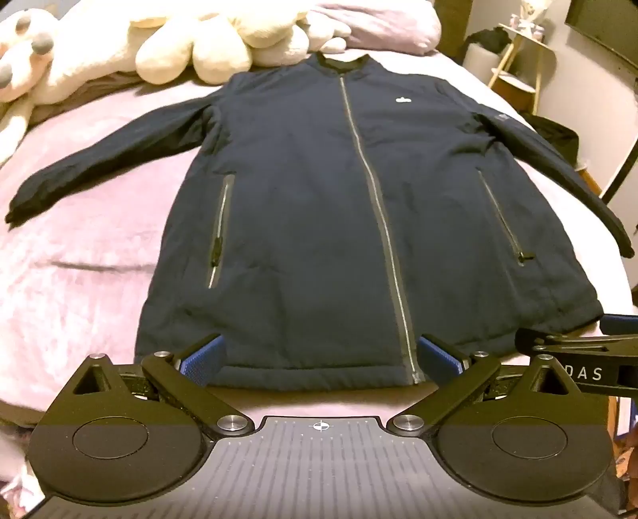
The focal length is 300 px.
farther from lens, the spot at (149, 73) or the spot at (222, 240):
The spot at (149, 73)
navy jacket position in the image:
(319, 200)
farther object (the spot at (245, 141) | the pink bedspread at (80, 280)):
The spot at (245, 141)
